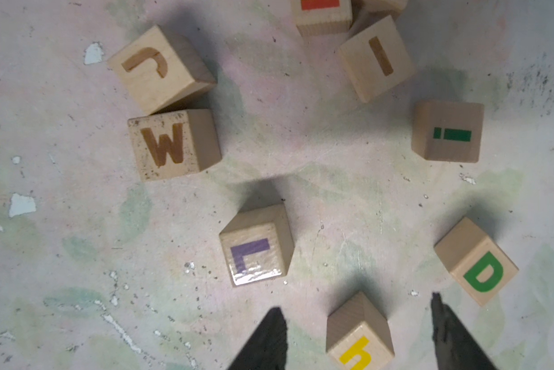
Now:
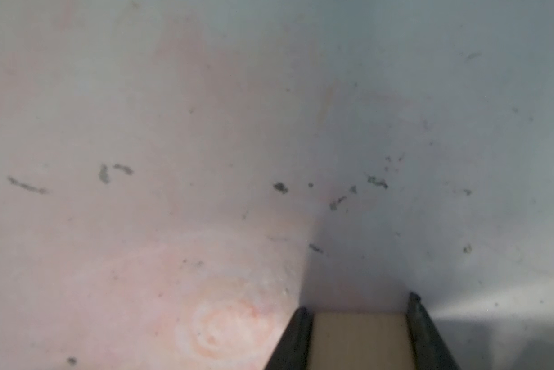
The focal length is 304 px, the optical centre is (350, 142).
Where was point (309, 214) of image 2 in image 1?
out of view
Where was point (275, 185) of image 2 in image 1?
out of view
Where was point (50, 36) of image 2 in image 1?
out of view
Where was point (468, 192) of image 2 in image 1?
out of view
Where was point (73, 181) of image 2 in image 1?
out of view
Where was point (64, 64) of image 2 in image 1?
out of view
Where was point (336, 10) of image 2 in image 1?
out of view
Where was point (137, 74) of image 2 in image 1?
out of view
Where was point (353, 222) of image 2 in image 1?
out of view
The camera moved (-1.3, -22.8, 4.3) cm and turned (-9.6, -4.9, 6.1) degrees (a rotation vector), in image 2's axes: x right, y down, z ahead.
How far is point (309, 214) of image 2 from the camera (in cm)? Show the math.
Same point in image 1: out of view, so can't triangulate
Depth by eye ≈ 8.5 cm
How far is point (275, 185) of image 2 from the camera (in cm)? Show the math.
Same point in image 1: out of view, so can't triangulate
Depth by eye ≈ 8.2 cm
